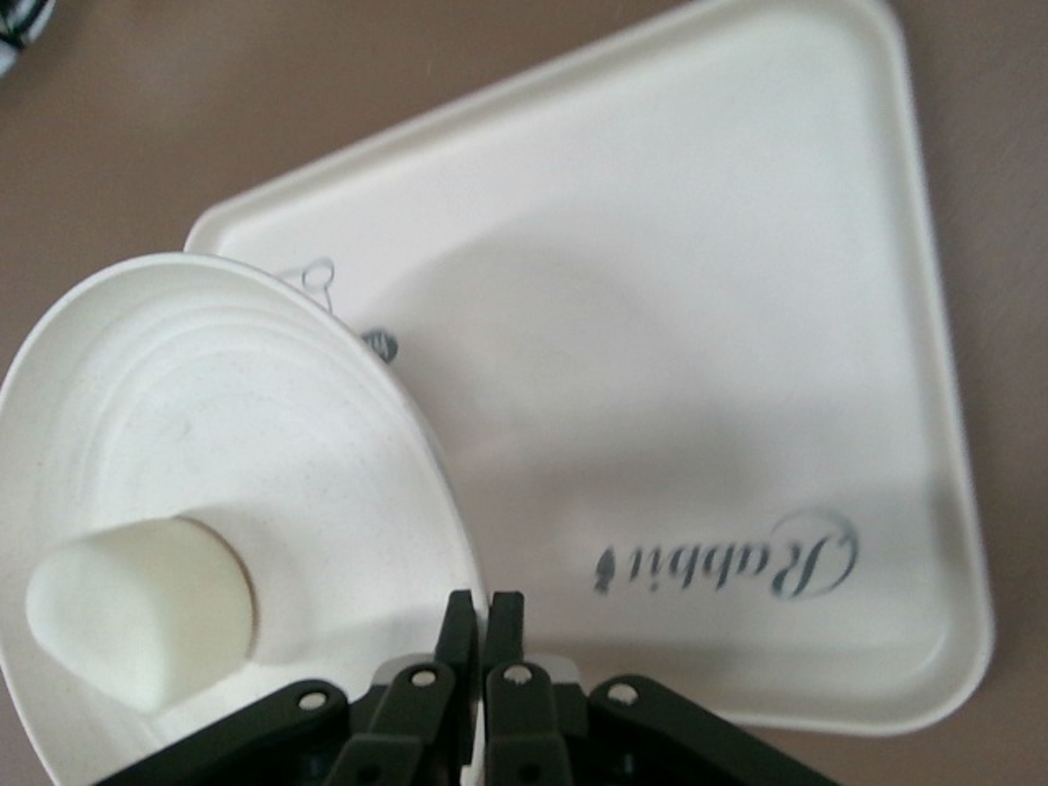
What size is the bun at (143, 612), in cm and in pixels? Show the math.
Physical span ≈ 5.3 cm
Endpoints: (106, 531), (183, 700)
Apparent span = √((183 − 106)² + (700 − 531)²) = 186 px
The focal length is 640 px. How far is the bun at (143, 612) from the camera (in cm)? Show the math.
Depth = focal length × physical span ÷ apparent span = 640 × 5.3 ÷ 186 = 18.2 cm
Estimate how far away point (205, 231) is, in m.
0.307
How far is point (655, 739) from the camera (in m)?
0.098
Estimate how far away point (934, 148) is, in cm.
17.4
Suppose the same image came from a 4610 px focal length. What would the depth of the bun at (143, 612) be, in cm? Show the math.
Depth = focal length × physical span ÷ apparent span = 4610 × 5.3 ÷ 186 = 131.4 cm
